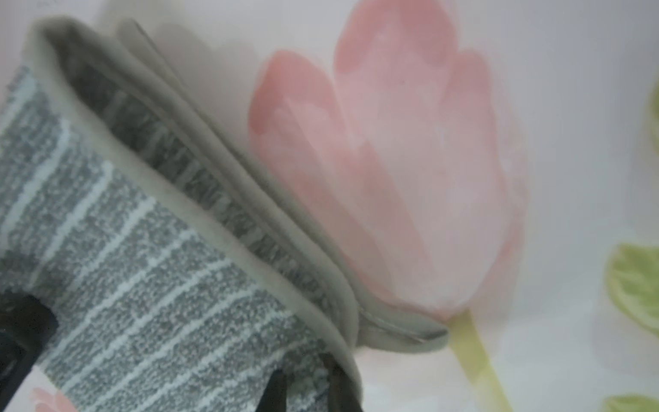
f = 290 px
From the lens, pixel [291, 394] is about 9 centimeters away.
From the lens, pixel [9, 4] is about 10 centimeters away.
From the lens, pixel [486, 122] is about 9 centimeters away.
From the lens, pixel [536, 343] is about 10 centimeters away.
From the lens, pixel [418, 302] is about 10 centimeters away.
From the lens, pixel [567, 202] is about 9 centimeters away.
